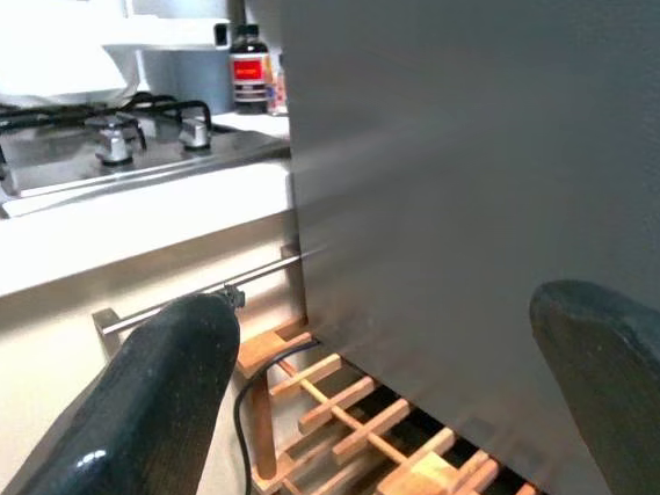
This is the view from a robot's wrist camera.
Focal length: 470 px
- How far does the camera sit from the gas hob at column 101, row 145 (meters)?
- 0.439 m
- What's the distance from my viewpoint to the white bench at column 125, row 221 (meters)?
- 0.371 m
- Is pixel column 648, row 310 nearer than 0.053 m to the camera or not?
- No
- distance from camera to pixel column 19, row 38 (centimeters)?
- 56.2 cm
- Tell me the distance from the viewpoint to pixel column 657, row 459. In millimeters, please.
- 64 mm
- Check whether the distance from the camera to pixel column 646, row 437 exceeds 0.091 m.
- No
